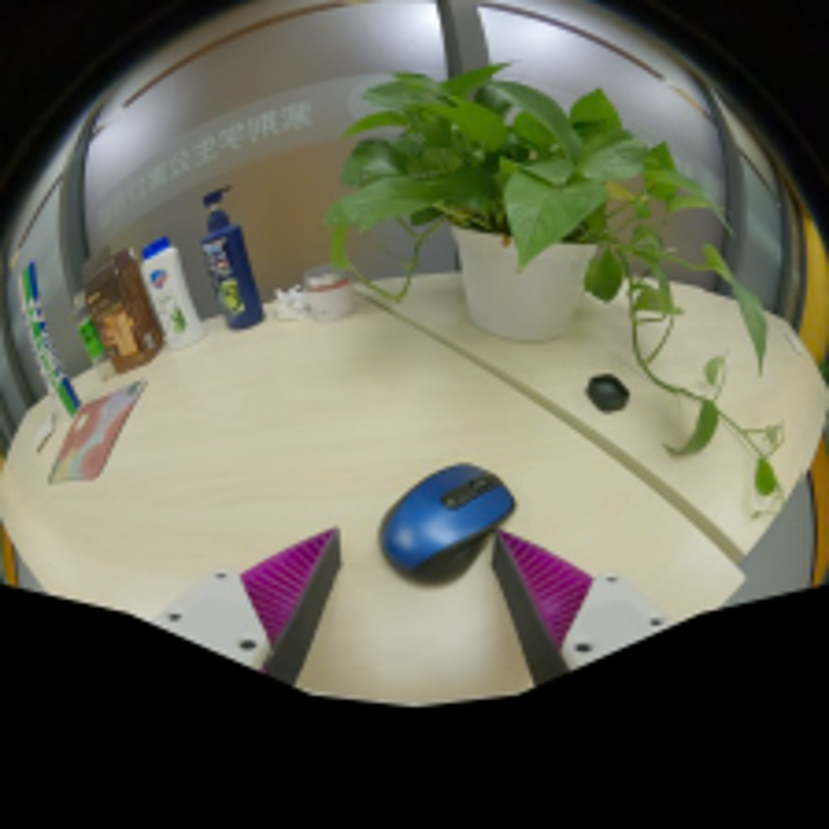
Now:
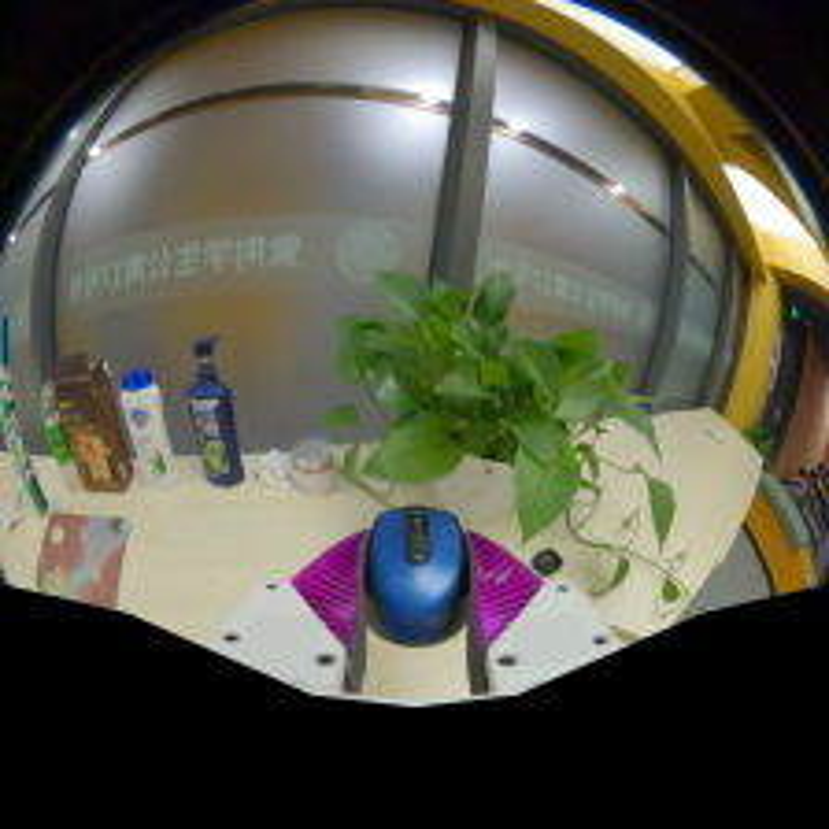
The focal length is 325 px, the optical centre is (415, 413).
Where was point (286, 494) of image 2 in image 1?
[302, 323]
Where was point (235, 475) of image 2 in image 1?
[252, 315]
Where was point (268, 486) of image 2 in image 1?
[285, 320]
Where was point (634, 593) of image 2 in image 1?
[722, 471]
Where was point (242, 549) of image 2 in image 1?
[239, 376]
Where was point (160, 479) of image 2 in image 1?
[182, 335]
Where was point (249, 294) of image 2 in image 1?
[267, 158]
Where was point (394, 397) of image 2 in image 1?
[380, 171]
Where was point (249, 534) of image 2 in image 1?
[252, 362]
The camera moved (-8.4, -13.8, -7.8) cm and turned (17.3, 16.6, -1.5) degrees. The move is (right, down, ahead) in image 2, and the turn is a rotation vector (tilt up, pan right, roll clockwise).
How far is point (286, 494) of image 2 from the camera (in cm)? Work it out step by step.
Same point in image 1: (302, 323)
Lens distortion: too large to triangulate
Depth by eye ~ 48.0 cm
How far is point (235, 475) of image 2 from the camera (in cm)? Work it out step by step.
Same point in image 1: (252, 315)
Lens distortion: too large to triangulate
Depth by eye ~ 46.6 cm
